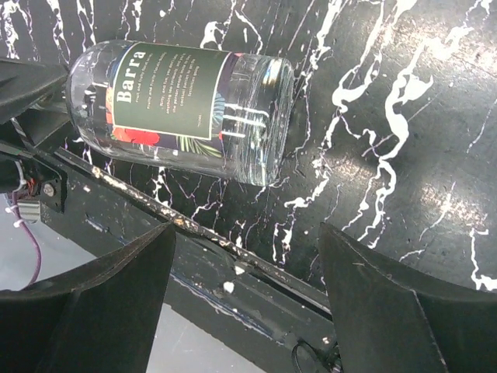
Real-world size, the bottle vs the dark green label: the larger one is the bottle.
In order to be centred horizontally, the dark green label would have to be shifted to the right.
